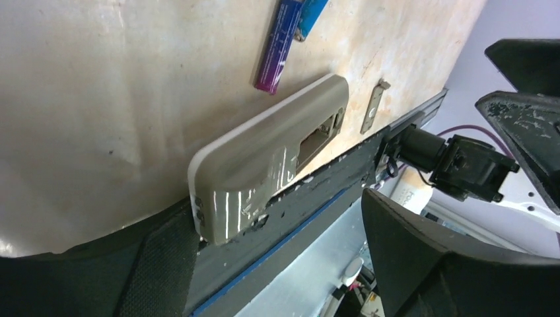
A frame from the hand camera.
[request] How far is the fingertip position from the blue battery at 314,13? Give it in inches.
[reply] 4 in away.
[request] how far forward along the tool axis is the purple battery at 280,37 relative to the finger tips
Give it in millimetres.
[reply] About 43 mm.
